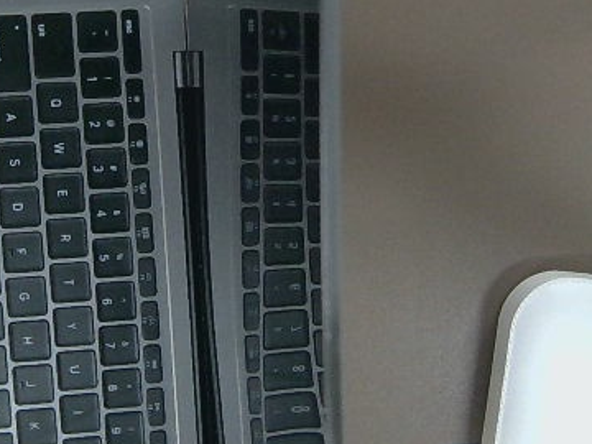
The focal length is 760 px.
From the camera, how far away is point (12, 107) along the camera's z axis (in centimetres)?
32.5

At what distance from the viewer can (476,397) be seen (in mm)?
390

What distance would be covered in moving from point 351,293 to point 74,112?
15.4 centimetres

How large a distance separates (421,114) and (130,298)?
16.0 cm

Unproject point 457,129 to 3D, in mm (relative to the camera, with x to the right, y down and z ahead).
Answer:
(78, -45, 367)

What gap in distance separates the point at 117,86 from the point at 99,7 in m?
0.04

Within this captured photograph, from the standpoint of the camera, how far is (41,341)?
0.34 meters

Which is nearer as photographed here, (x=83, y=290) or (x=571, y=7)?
(x=83, y=290)

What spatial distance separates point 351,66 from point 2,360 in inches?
8.12

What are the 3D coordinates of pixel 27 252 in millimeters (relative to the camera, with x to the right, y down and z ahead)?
(-119, 13, 336)

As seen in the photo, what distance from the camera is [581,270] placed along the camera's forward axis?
1.273 ft

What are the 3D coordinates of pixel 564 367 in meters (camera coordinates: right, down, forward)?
(0.131, 0.071, 0.385)

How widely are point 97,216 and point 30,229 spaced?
3.0 cm

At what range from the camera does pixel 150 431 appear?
1.170ft

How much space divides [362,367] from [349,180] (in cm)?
9.1

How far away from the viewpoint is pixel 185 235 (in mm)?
347

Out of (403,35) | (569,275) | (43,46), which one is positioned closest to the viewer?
(43,46)

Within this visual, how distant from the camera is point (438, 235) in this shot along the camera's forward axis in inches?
14.71

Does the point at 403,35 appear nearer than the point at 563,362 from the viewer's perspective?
Yes

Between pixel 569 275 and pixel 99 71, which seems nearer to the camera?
pixel 99 71

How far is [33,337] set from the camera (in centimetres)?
34.1

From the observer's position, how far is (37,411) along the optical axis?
1.137 feet

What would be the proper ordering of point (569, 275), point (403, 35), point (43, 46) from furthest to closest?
point (569, 275), point (403, 35), point (43, 46)
